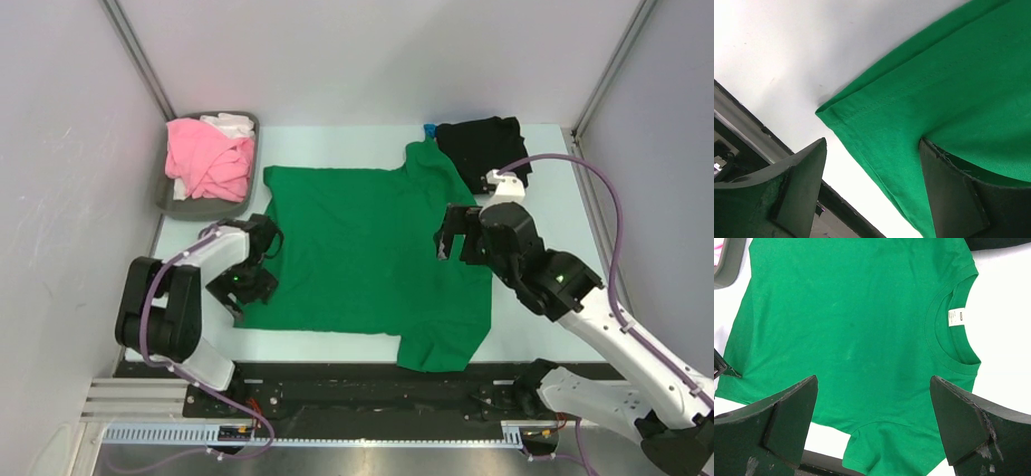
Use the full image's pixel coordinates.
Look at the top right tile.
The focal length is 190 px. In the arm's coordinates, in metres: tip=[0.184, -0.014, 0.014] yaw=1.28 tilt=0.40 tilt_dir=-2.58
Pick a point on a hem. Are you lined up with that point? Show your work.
Hem: at (861, 155)
Spot straight below the gripper: (873, 136)
Gap right in the picture ≈ -0.011 m
Gap up in the picture ≈ -0.023 m
Picture right, in the arm's axes = (cos(yaw), sin(yaw)) = (cos(1.28), sin(1.28)) = (0.287, 0.958)
Picture up, in the arm's axes = (-sin(yaw), cos(yaw)) = (-0.958, 0.287)
Move = gap right × picture right + gap up × picture up = -0.011 × (0.287, 0.958) + (-0.023) × (-0.958, 0.287) = (0.019, -0.017) m
Goal = tip + move = (0.184, -0.014) + (0.019, -0.017) = (0.203, -0.031) m
Length of the move = √(0.019² + (-0.017)²) = 0.025 m
Lined up (within 0.02 m)? 0.025 ≥ 0.02, so no
